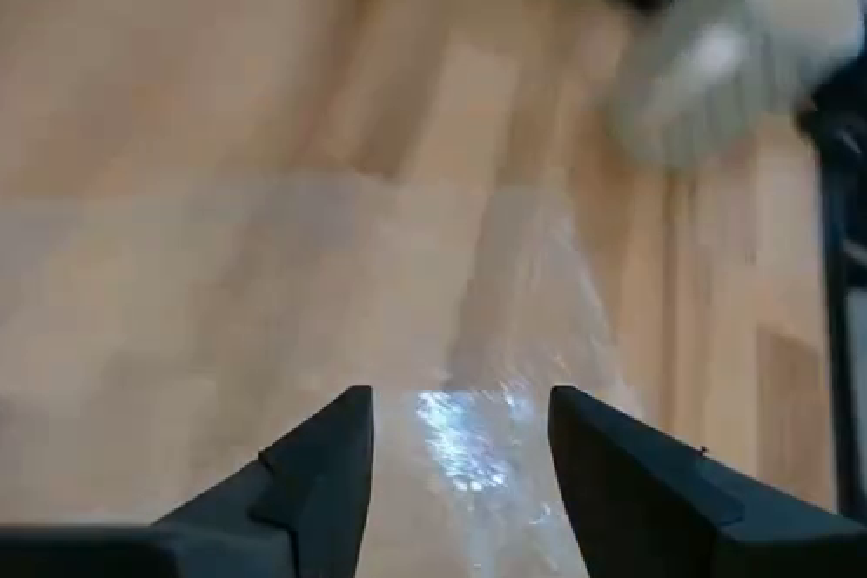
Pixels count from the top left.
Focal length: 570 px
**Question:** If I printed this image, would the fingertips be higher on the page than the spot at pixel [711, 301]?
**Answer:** no

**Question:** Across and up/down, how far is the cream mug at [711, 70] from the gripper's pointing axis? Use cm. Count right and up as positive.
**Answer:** 14.5, 7.8

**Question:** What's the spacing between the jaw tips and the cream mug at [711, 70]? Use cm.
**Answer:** 27.9

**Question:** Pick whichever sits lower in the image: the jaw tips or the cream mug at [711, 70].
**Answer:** the jaw tips

